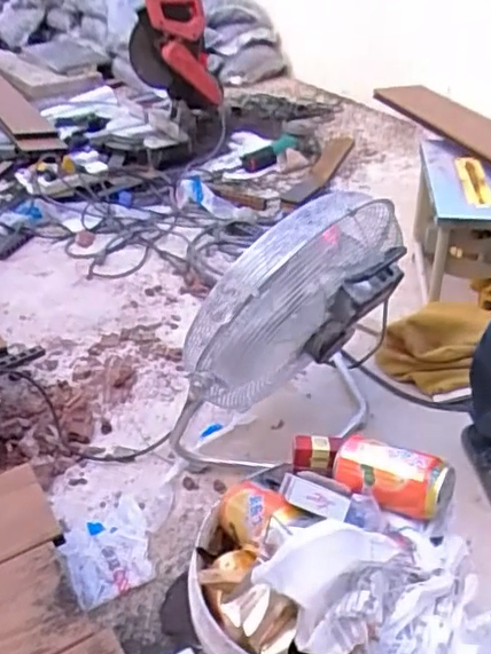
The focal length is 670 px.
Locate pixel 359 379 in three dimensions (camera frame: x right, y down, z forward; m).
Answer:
(0.210, 0.097, 1.207)

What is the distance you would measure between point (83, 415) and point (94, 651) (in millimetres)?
496

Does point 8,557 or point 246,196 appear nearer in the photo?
point 8,557

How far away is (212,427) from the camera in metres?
1.090

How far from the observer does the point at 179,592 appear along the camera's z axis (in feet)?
2.739

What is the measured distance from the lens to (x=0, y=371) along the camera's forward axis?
122.4 cm

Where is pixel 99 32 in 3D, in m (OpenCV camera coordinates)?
(-0.560, -1.135, 2.662)

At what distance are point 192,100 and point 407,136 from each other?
0.667 m

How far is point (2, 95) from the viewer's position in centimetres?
252.1

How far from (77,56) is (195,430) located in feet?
6.925

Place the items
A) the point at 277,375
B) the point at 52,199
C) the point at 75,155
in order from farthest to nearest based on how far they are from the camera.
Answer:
the point at 75,155
the point at 52,199
the point at 277,375

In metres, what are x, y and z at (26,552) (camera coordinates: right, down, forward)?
(-0.246, 0.256, 0.757)

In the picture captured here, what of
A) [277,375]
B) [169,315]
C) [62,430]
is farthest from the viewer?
[169,315]

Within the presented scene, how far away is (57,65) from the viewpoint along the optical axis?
8.745ft

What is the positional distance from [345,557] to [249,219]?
1239 millimetres

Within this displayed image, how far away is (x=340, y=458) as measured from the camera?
696 millimetres

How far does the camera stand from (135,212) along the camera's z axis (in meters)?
1.725

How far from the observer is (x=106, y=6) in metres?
2.536

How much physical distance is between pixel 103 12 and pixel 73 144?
2.635 ft

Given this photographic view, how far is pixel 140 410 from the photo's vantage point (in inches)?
44.80

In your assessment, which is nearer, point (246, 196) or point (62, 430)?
point (62, 430)

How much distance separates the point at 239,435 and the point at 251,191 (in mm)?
880

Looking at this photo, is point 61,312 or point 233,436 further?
point 61,312
